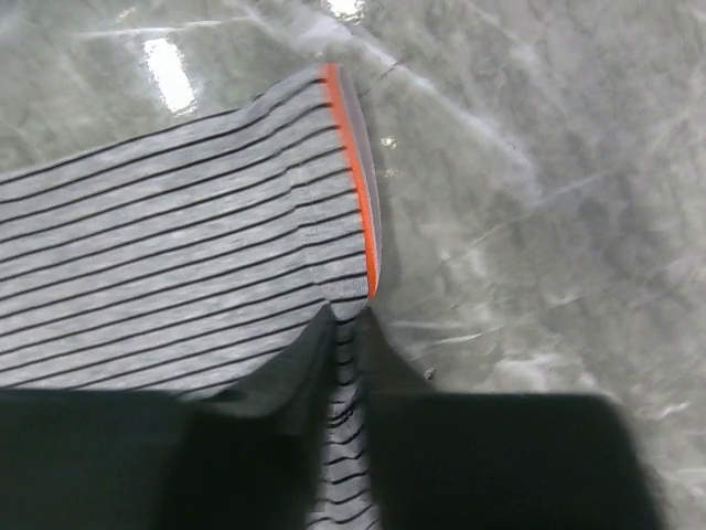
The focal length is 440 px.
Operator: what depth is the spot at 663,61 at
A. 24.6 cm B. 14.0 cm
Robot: B
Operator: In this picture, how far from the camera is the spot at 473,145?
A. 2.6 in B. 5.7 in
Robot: B
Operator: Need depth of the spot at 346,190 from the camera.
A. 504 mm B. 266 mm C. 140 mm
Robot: C
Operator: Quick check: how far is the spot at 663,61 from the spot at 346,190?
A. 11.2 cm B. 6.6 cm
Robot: A
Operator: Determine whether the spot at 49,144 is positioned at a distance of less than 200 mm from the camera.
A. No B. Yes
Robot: B
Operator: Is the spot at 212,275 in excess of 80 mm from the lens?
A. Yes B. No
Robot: A
